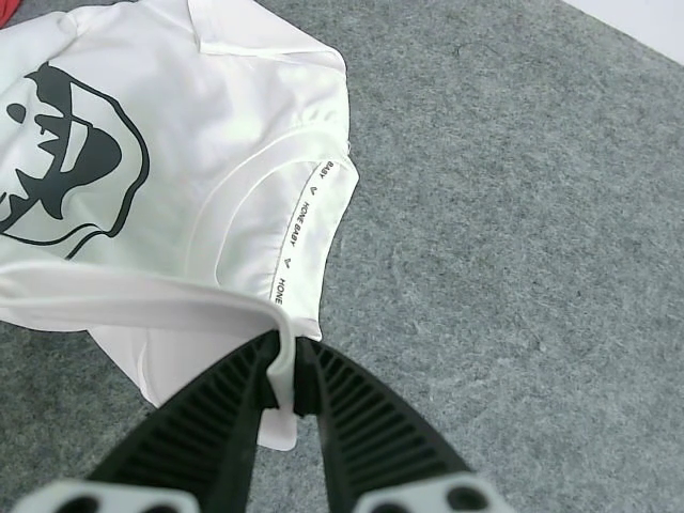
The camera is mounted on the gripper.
If I'm looking through this camera, how far away is the spot at (x=571, y=115)?
Answer: 12.9 inches
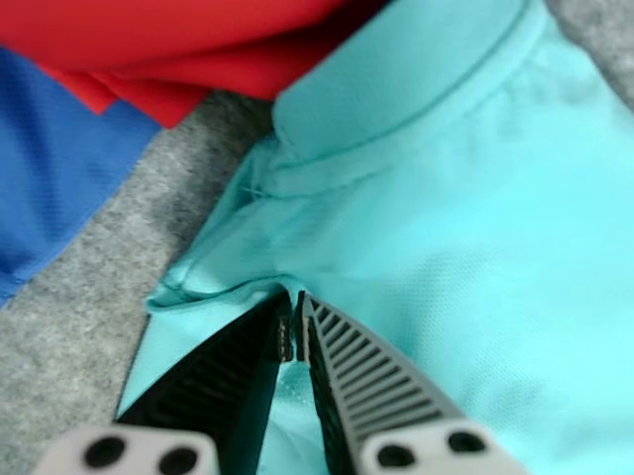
If I'm looking through this camera, how far away is the spot at (x=169, y=153)?
Answer: 5.0 inches
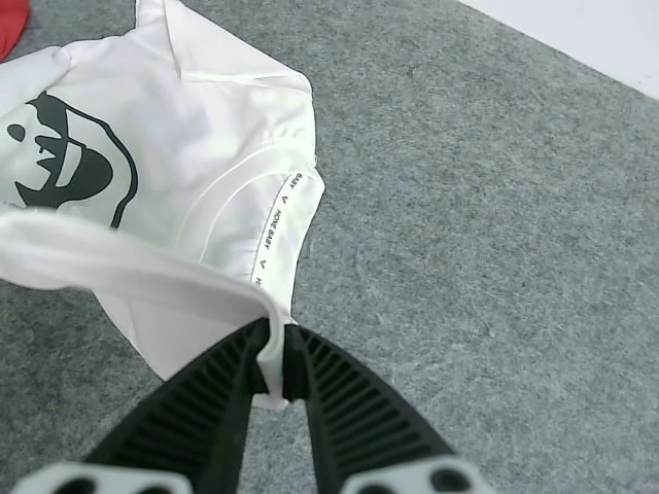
If I'm looking through this camera, how far away is the spot at (x=598, y=445)?
Answer: 11.1 inches
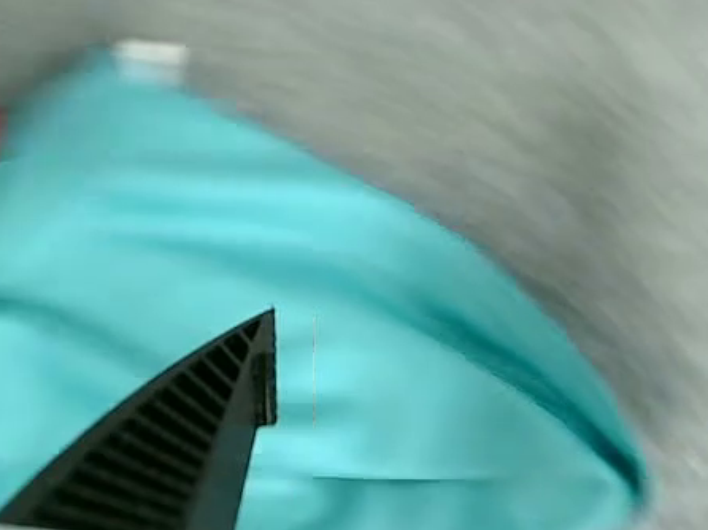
If I'm looking through this camera, how far away is the spot at (x=156, y=459)?
Answer: 3.7 inches
